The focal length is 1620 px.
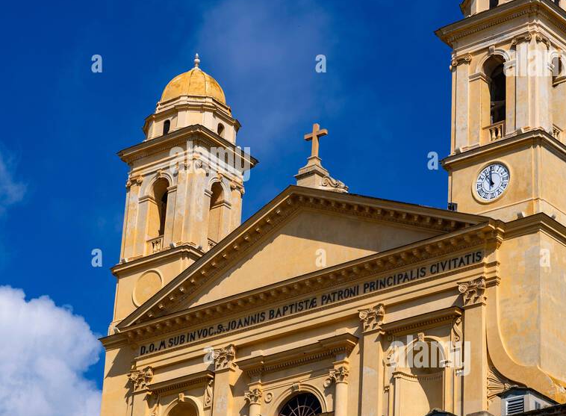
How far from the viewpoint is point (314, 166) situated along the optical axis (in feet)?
155

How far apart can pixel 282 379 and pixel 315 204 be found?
5039 millimetres

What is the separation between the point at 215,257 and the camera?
47564 mm

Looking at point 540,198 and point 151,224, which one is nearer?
point 540,198

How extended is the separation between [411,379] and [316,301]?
13.3ft

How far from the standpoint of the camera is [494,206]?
142 ft

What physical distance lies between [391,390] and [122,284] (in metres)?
12.6

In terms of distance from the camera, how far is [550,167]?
43422mm

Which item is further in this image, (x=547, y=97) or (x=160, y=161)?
(x=160, y=161)

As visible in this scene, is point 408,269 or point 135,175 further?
point 135,175

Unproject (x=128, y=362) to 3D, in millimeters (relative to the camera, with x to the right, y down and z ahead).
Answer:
(-4752, 4745, 49527)

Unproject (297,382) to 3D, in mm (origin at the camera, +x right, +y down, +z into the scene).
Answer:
(403, 4839, 45100)

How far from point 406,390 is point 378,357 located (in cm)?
126

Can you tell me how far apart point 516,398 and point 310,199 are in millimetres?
10899

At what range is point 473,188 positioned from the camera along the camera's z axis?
44.1 m

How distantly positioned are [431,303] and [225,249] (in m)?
7.31

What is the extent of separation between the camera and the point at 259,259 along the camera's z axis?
4728cm

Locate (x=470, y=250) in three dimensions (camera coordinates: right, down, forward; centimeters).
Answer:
(488, 111, 4255)

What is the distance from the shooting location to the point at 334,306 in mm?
44880

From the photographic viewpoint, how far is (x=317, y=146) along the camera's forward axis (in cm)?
4793

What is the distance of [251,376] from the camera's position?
46135mm
